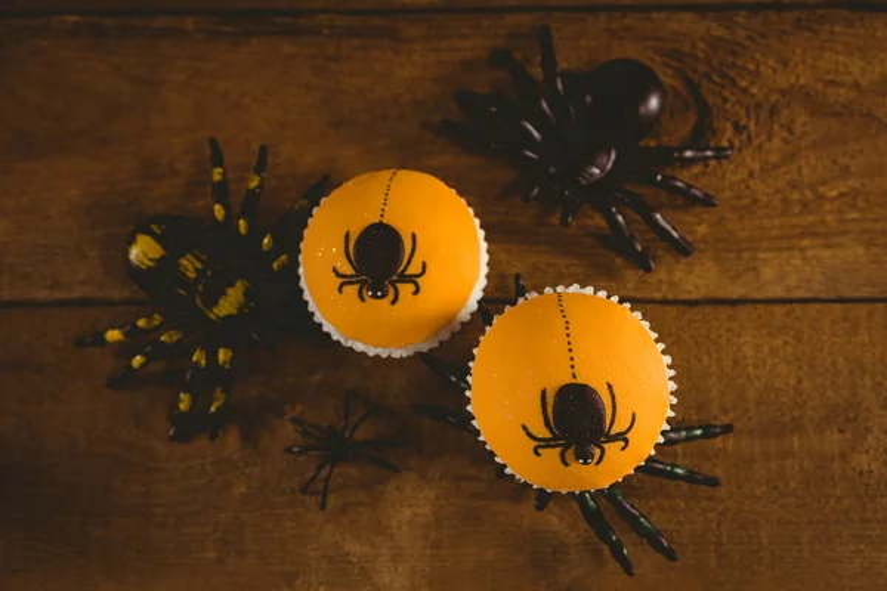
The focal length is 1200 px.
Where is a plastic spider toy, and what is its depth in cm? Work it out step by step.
Pixel: (575, 404)
Endpoints: (487, 312), (676, 557)
Size in the image = √((676 - 487)² + (557 - 312)²) = 309 px
Actual size ≈ 10.0 cm
Depth = focal length × actual size / size in the image = 1200 × 10.0 / 309 = 38.8 cm
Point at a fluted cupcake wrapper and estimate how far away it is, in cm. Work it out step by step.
Pixel: (590, 293)
Endpoints: (472, 421), (655, 333)
Size in the image = √((655 - 472)² + (421 - 333)²) = 203 px
Actual size ≈ 7.2 cm
Depth = focal length × actual size / size in the image = 1200 × 7.2 / 203 = 42.6 cm
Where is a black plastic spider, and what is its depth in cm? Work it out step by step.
Pixel: (589, 497)
Endpoints: (420, 355), (674, 553)
Size in the image = √((674 - 420)² + (553 - 355)²) = 322 px
Actual size ≈ 11.9 cm
Depth = focal length × actual size / size in the image = 1200 × 11.9 / 322 = 44.3 cm
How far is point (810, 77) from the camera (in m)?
0.482
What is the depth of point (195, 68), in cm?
49.4
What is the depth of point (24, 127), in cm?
49.6
